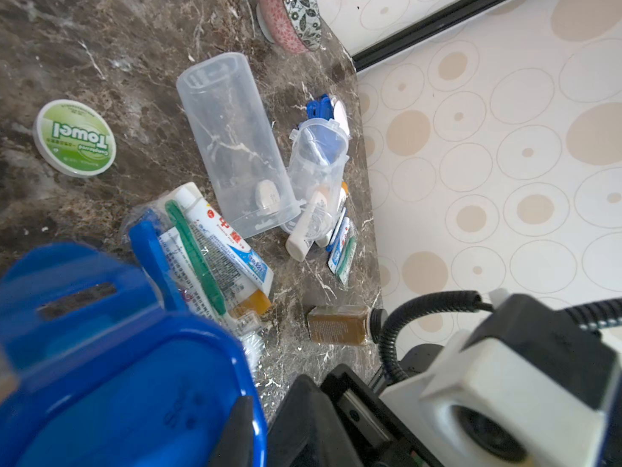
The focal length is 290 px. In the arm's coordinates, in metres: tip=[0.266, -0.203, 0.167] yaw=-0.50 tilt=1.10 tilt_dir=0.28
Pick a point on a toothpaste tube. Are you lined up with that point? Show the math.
Toothpaste tube: pixel (202, 216)
Going straight down, the gripper lands at: (82, 364)
Offset right in the picture: about 0.048 m
Offset up in the picture: about 0.097 m
Picture right, in the arm's axes = (cos(yaw), sin(yaw)) = (cos(-0.50), sin(-0.50)) = (0.878, -0.479)
Picture up, in the arm's axes = (-sin(yaw), cos(yaw)) = (0.479, 0.878)
Move = offset right * picture right + offset up * picture up = 0.048 * (0.878, -0.479) + 0.097 * (0.479, 0.878) = (0.089, 0.062) m
Goal = tip + move = (0.266, -0.203) + (0.089, 0.062) = (0.355, -0.141) m
Length of the move = sqrt(0.089^2 + 0.062^2) = 0.108 m
Lined up (within 0.02 m)? 0.108 >= 0.02, so no
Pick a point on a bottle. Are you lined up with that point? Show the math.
Bottle: pixel (346, 325)
Going straight down, the gripper lands at: (82, 364)
Offset right in the picture: about 0.289 m
Offset up in the picture: about 0.015 m
Picture right, in the arm's axes = (cos(yaw), sin(yaw)) = (cos(-0.50), sin(-0.50)) = (0.878, -0.479)
Picture up, in the arm's axes = (-sin(yaw), cos(yaw)) = (0.479, 0.878)
Move = offset right * picture right + offset up * picture up = 0.289 * (0.878, -0.479) + 0.015 * (0.479, 0.878) = (0.261, -0.125) m
Goal = tip + move = (0.266, -0.203) + (0.261, -0.125) = (0.527, -0.328) m
Length of the move = sqrt(0.261^2 + (-0.125)^2) = 0.289 m
Lined up (within 0.02 m)? 0.289 >= 0.02, so no
